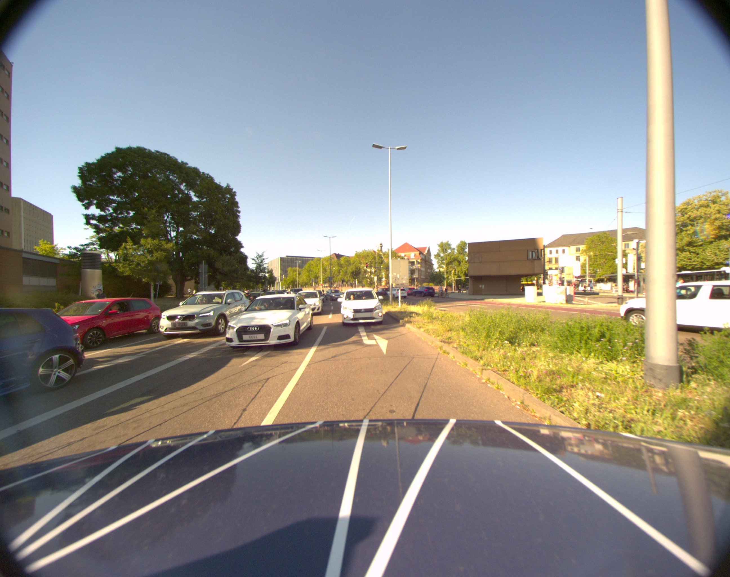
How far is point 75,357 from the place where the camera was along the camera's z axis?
4647 mm

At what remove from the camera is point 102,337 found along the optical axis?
7925 millimetres

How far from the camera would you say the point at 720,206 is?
5142cm

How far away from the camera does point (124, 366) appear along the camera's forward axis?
19.9 feet

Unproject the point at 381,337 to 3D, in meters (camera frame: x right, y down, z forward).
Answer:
(0.49, 1.48, 8.18)

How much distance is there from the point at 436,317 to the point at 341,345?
635 centimetres

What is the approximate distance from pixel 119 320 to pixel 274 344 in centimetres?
649

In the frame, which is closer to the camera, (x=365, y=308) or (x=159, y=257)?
(x=365, y=308)

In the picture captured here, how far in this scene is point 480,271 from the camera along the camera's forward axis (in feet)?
118

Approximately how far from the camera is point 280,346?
6.44 metres

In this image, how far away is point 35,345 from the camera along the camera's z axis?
4.11 meters

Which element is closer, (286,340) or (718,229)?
(286,340)

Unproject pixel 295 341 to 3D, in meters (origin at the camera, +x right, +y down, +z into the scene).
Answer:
(-1.92, 1.35, 6.90)

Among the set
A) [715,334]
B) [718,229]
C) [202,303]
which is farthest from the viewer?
[718,229]

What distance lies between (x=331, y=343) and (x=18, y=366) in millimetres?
5639

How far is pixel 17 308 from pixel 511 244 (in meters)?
43.7

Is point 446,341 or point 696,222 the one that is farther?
point 696,222

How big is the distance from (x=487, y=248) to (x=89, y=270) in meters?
40.1

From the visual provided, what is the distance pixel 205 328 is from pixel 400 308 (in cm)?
1099

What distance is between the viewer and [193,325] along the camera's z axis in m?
8.33

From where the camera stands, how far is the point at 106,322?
8147mm

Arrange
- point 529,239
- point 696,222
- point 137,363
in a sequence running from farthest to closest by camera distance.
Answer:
point 696,222
point 529,239
point 137,363

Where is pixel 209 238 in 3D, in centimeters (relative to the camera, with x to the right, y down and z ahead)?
(-1888, -633, 3075)
